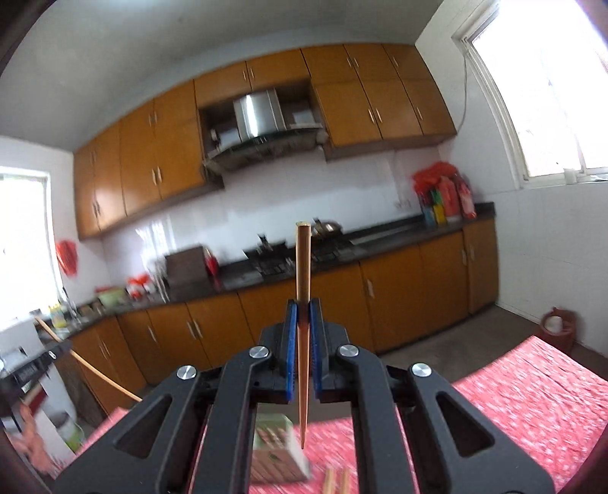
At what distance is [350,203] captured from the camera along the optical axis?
6.378ft

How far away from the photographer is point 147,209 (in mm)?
1643

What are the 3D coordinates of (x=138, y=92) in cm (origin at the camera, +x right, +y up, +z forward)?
(-162.3, 151.6, 148.4)

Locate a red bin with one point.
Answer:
[559, 327]

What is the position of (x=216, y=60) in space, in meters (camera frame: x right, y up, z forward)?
(-0.781, 1.661, 1.494)

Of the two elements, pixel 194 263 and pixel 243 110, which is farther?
pixel 194 263

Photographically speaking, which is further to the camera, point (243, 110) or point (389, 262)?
point (243, 110)

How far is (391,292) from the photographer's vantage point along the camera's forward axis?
4.643 feet

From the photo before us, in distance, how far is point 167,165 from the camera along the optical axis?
59.76 inches

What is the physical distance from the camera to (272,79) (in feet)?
4.822

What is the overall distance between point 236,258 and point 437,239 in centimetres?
158.7

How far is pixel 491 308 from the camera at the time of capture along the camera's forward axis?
4.839 ft

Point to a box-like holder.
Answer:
(280,451)

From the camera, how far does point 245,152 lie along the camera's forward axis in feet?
4.993

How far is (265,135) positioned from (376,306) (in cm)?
133.8

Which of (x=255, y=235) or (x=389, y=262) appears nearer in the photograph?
(x=389, y=262)

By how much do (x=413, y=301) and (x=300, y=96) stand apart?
6.166ft

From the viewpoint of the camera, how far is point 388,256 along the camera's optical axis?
1.393 m

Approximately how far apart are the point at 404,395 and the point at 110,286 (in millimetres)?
2932
